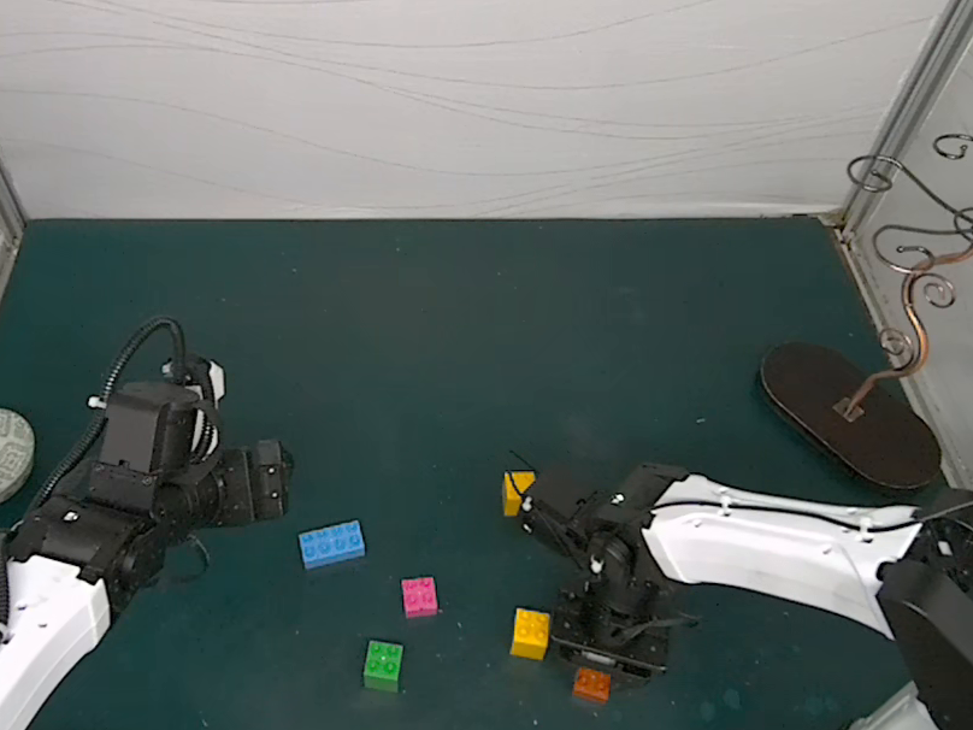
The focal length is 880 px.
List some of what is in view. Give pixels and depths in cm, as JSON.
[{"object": "blue long lego brick", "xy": [323, 547], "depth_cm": 91.6}, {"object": "green lego brick", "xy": [384, 660], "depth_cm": 81.8}, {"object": "pink lego brick", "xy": [420, 593], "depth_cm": 88.1}, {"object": "metal scroll cup stand", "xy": [936, 249], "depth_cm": 81.4}]
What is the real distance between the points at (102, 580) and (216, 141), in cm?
72.3
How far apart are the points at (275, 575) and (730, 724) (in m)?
0.465
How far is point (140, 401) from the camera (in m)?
0.625
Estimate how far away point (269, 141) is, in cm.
116.3
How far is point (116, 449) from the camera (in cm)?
62.5
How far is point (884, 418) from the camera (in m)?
1.024
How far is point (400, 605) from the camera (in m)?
0.879
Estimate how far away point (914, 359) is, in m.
0.905
